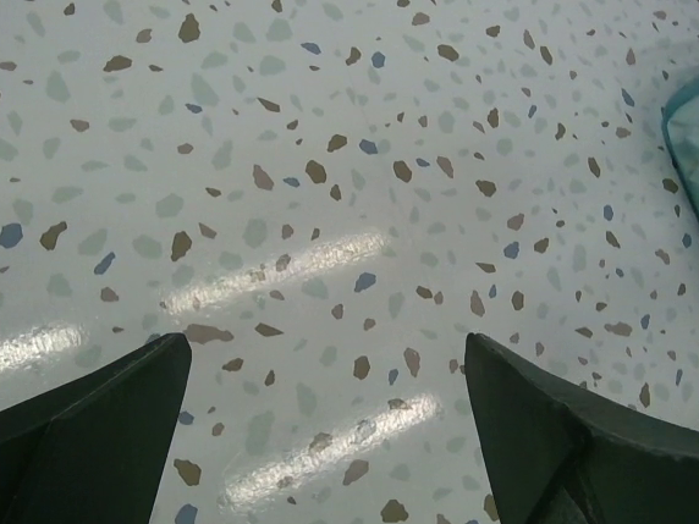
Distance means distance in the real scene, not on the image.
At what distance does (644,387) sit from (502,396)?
14.81 inches

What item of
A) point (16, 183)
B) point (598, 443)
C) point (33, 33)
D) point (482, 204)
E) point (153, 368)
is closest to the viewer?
point (598, 443)

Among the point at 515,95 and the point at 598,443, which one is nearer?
the point at 598,443

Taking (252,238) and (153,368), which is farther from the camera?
(252,238)

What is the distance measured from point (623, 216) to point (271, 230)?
33.3 cm

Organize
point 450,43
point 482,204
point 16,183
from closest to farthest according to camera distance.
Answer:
point 16,183 < point 482,204 < point 450,43

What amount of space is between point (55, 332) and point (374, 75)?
29.5 centimetres

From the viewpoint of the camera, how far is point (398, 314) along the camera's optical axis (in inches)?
13.70

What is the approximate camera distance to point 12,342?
0.267m

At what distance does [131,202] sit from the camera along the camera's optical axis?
1.001 ft

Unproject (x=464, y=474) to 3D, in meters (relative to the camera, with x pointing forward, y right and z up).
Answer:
(0.336, 0.082, -0.152)

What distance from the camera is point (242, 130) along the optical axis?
341 mm

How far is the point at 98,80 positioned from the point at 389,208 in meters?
0.219

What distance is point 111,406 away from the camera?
0.324 feet

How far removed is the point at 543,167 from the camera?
426 millimetres

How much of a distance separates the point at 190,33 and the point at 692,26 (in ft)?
1.857

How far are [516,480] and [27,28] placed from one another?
1.238 ft

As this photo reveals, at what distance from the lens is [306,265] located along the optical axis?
0.333 m

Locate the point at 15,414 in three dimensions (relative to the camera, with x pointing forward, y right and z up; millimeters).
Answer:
(85, -61, -28)

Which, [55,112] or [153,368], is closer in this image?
[153,368]

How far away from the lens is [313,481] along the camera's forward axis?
30.2cm

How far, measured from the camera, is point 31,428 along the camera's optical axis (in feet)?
0.252

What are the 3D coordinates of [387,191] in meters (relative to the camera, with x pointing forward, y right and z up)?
(0.368, 0.030, 0.055)
